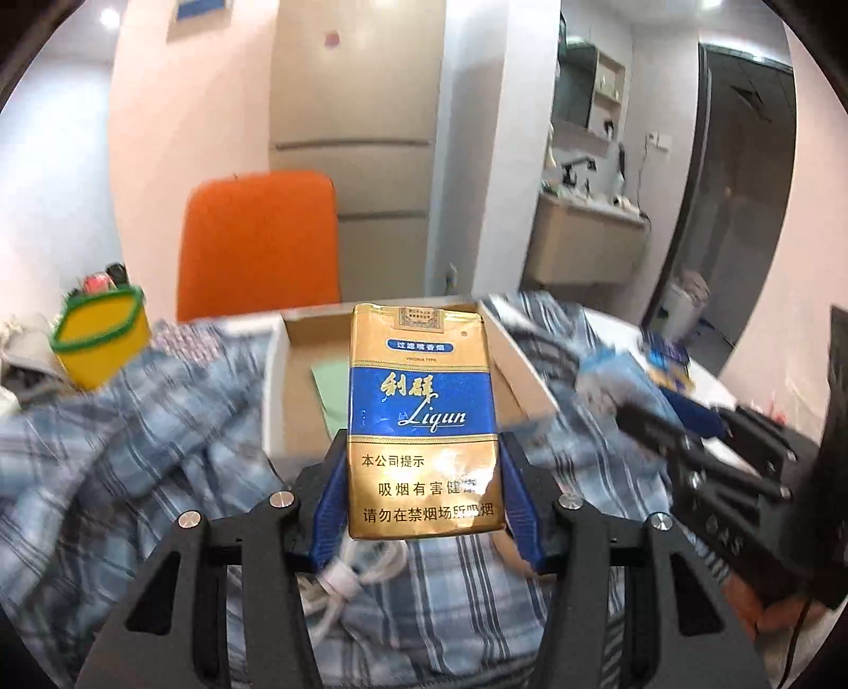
How wide should I open the fingers to get around the gold-and-blue cigarette pack located at <423, 419>? (in centimeters) Number only. (Use "missing" if it's out of view.)
=> 5.0
